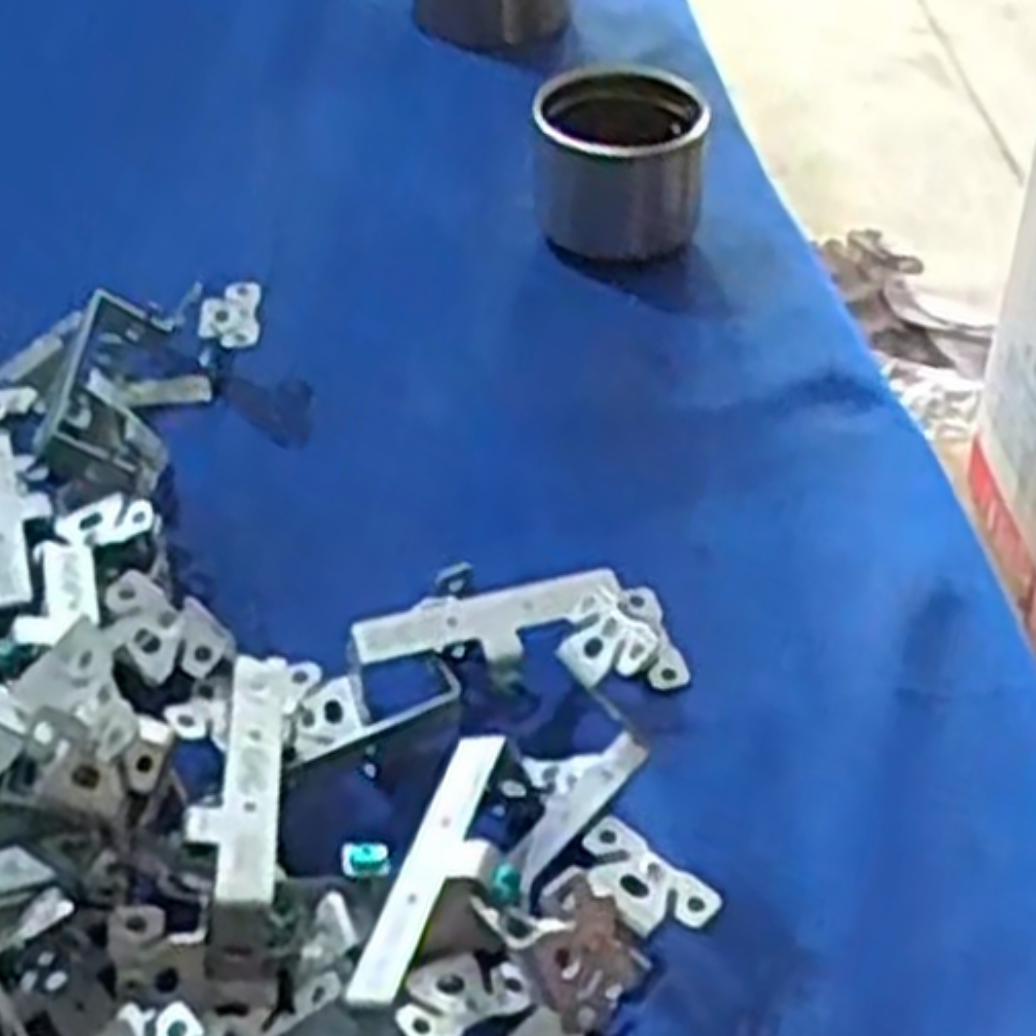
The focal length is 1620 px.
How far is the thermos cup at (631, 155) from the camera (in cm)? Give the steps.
Edges: (620, 68), (620, 265)
Physical size ~ 7.2 cm
Apparent size = 265 - 68 = 197 px
Depth = focal length * physical size / apparent size = 1620 * 7.2 / 197 = 59.2 cm
